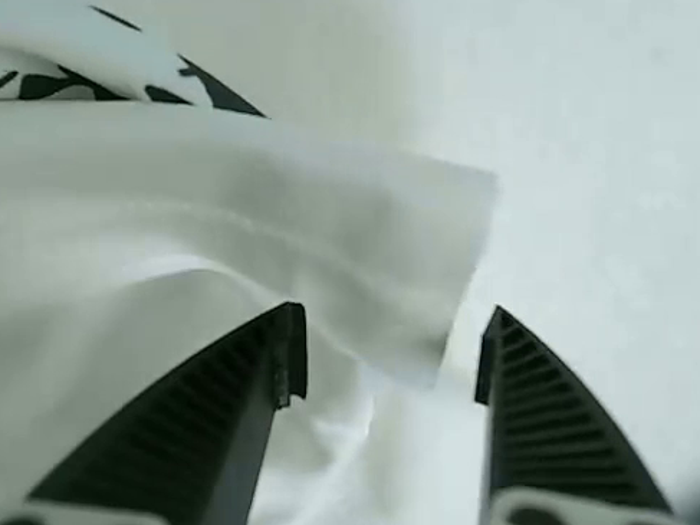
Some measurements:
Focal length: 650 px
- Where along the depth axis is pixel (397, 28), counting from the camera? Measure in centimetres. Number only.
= 14.7
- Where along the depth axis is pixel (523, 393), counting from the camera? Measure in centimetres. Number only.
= 10.5
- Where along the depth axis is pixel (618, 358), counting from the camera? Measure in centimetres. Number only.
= 17.5
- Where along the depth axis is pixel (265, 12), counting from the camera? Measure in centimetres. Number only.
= 14.5
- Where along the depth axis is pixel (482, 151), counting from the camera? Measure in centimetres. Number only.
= 15.6
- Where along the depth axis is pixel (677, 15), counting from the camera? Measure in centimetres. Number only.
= 15.0
